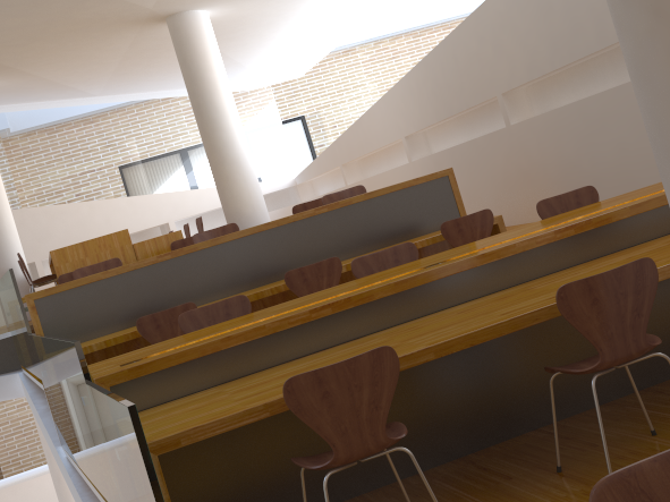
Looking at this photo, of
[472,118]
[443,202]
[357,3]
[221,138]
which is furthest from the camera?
[357,3]

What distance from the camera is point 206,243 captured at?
272 inches

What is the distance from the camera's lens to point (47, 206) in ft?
43.9

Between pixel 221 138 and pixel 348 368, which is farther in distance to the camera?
pixel 221 138

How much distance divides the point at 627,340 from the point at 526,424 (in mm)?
1022

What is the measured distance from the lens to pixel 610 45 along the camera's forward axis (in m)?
6.54

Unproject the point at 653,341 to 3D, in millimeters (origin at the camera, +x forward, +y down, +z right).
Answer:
(3588, 313, 1102)

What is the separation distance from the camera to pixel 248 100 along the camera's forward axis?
47.5 ft

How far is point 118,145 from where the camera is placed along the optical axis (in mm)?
13915

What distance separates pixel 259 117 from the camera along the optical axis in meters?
14.5

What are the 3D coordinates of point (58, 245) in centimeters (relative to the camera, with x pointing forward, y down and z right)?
(1339, -7, -374)

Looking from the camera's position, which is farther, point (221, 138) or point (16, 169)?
point (16, 169)

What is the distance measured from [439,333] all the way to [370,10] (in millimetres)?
7128

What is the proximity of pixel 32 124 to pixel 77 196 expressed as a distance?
1179mm

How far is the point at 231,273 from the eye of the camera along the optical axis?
274 inches

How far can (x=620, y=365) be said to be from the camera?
11.6ft

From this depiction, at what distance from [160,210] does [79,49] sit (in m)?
3.62

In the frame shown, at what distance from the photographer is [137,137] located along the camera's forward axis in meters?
14.0

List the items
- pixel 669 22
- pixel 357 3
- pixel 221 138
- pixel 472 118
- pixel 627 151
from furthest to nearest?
pixel 357 3, pixel 221 138, pixel 472 118, pixel 627 151, pixel 669 22

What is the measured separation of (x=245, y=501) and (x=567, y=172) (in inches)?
169

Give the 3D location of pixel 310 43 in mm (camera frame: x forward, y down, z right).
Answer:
(12350, -2563, -309)

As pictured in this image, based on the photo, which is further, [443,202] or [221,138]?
[221,138]

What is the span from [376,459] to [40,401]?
4451mm
